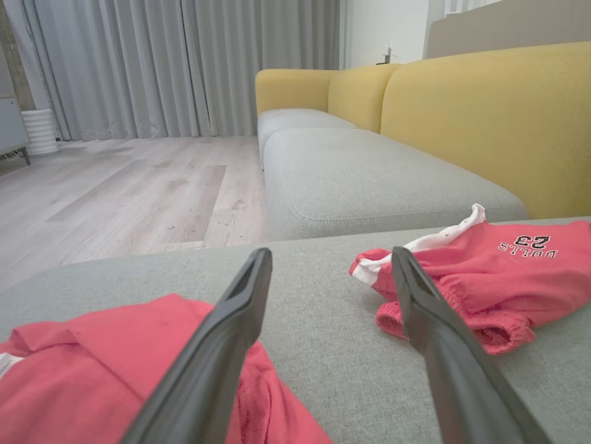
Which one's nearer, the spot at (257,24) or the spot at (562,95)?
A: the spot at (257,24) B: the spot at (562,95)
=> B: the spot at (562,95)
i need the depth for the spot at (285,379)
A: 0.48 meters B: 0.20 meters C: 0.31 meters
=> B: 0.20 meters
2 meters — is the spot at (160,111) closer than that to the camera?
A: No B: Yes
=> A: No
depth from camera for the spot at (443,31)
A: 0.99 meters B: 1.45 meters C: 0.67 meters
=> B: 1.45 meters
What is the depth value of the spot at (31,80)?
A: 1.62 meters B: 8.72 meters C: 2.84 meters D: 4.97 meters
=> C: 2.84 meters
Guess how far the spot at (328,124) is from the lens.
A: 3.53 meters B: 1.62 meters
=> B: 1.62 meters
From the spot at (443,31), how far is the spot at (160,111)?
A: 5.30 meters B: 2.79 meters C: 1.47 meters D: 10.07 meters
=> B: 2.79 meters
